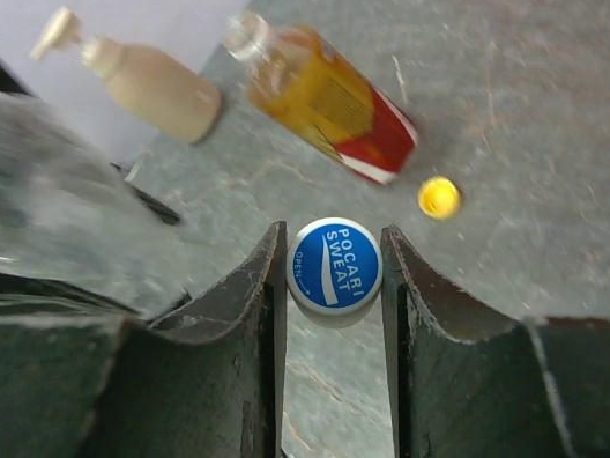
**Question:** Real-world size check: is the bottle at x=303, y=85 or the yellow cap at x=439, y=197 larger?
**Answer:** the bottle

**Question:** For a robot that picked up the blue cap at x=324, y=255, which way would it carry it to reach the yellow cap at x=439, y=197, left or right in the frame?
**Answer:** right

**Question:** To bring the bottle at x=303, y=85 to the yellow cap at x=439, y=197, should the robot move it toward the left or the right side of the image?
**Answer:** right

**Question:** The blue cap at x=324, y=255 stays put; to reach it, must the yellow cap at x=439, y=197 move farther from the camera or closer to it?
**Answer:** closer

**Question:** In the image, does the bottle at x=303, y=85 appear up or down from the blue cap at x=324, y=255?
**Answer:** up

